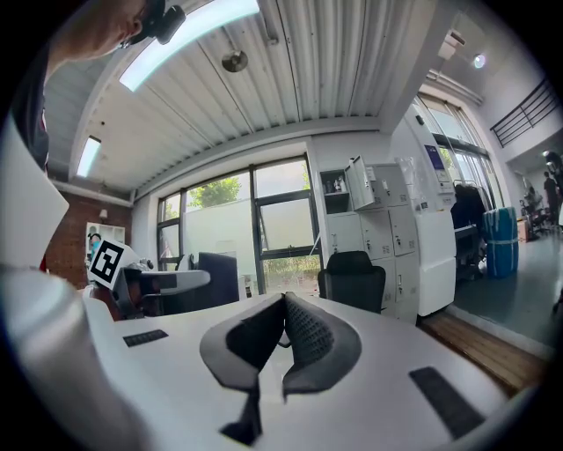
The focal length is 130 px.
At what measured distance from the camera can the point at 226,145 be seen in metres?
1.872

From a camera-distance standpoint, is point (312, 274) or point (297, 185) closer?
point (312, 274)

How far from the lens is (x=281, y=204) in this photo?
81.42 inches

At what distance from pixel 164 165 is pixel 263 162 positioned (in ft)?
6.719

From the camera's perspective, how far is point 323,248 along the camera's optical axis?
1560 mm

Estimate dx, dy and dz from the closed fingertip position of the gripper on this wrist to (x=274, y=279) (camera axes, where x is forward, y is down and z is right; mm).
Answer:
(1851, 736, -123)

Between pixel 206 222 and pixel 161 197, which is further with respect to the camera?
pixel 161 197

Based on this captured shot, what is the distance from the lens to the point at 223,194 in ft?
7.420

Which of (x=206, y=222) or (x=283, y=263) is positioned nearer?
(x=283, y=263)

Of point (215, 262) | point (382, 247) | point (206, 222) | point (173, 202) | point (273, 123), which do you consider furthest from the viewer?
point (173, 202)

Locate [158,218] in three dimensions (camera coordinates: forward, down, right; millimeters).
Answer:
(2615, -225, -3108)

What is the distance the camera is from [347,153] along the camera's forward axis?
5.349 feet

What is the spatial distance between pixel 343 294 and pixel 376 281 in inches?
10.91

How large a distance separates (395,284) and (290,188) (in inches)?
72.34

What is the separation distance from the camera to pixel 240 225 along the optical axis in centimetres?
211.1

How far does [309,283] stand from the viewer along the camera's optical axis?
1.854 metres

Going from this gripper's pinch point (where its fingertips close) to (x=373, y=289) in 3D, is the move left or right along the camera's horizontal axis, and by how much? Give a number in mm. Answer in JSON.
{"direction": "right", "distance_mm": 679}

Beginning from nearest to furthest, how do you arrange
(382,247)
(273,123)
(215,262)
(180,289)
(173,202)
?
1. (180,289)
2. (215,262)
3. (382,247)
4. (273,123)
5. (173,202)

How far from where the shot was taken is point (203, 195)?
2361 millimetres

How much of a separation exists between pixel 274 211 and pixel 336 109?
1819 mm

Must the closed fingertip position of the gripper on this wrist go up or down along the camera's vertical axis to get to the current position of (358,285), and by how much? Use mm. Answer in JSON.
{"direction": "down", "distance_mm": 395}

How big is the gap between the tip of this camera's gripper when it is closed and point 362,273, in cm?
106.4

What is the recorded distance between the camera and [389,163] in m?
1.086

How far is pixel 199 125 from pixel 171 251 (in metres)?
2.606

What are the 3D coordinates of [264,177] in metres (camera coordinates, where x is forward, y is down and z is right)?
(2.175, -0.856, -0.324)

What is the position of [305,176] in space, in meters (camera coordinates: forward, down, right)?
(2.030, -0.815, 0.354)

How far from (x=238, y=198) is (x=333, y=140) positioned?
176.1 centimetres
